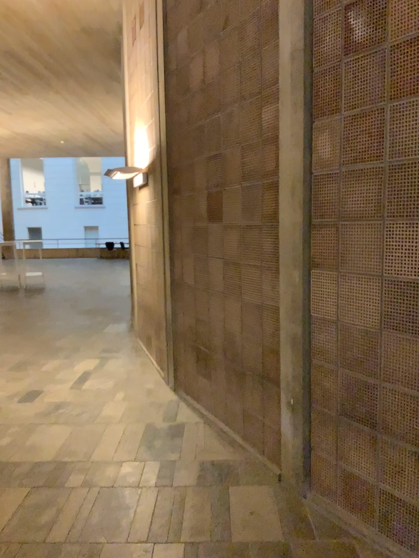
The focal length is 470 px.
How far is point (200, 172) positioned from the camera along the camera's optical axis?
356 centimetres

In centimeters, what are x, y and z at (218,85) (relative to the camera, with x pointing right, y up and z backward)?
(5, 132, -321)

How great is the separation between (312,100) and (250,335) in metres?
1.48

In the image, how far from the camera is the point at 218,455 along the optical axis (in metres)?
3.16

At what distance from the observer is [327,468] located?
8.22ft

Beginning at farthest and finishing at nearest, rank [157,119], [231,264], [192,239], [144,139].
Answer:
[144,139] > [157,119] > [192,239] > [231,264]

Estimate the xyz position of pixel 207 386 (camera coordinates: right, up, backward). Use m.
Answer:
(-0.02, -0.86, -3.72)

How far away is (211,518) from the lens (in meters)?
2.50

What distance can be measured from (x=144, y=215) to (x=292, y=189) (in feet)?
8.78

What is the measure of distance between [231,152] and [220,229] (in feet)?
1.76

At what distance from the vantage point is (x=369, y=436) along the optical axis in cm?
226

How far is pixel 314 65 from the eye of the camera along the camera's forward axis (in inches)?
92.4

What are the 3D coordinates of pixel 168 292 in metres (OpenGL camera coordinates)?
(-0.39, -0.14, -4.36)

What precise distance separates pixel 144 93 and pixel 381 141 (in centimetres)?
309

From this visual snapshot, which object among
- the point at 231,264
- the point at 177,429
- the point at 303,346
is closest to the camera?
the point at 303,346

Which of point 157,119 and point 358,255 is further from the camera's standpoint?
point 157,119

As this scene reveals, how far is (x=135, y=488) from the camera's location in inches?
109

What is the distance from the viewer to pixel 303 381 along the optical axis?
260 cm

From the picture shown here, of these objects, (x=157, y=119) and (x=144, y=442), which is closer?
(x=144, y=442)

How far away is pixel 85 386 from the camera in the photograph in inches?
177

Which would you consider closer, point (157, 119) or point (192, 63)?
point (192, 63)

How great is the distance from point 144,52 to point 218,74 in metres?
1.62

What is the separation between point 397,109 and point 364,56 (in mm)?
316
